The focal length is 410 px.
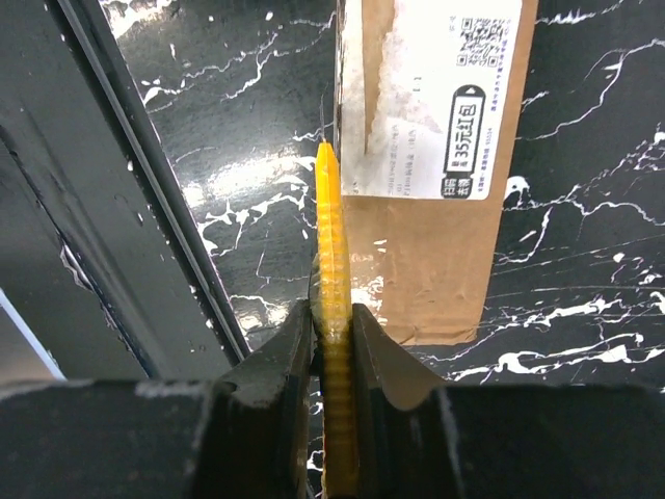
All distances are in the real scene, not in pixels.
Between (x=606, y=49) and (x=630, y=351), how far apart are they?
0.211 meters

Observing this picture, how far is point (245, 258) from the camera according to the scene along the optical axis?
263mm

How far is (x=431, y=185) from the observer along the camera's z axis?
169 mm

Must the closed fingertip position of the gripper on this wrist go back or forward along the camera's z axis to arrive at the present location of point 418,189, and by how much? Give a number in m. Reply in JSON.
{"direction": "forward", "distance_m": 0.020}

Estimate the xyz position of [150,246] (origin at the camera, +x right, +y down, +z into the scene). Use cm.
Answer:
(-11.9, -0.4, 25.9)

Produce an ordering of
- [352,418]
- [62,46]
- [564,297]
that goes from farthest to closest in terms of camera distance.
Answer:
[564,297] → [62,46] → [352,418]

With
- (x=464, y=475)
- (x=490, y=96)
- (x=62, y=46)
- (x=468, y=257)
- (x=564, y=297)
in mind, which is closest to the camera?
(x=464, y=475)

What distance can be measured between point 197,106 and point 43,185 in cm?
10.7

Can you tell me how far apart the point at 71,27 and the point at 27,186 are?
95 millimetres

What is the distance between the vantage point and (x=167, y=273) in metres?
0.266

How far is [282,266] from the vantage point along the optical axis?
0.873ft

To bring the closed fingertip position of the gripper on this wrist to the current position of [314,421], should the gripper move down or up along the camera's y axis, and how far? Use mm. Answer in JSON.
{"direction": "down", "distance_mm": 112}

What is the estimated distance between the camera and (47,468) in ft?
0.098

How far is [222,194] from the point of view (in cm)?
24.6

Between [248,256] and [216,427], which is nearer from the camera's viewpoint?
[216,427]

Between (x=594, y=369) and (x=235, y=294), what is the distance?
0.885ft

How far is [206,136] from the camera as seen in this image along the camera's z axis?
233 mm

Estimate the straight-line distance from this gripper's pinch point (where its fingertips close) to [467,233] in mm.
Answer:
72

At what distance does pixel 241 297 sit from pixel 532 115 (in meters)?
0.211

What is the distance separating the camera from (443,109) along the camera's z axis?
0.157 m

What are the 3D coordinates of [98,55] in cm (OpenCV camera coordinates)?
(-12.8, -10.7, 21.6)

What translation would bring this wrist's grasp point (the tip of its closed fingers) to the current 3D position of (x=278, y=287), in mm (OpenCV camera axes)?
(-37, 3, 123)

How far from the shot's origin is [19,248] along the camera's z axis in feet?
0.834

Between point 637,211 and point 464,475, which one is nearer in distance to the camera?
point 464,475

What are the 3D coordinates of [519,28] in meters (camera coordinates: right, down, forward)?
(0.067, -0.082, 0.147)

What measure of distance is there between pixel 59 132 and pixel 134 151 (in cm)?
4.1

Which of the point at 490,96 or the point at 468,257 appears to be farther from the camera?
the point at 468,257
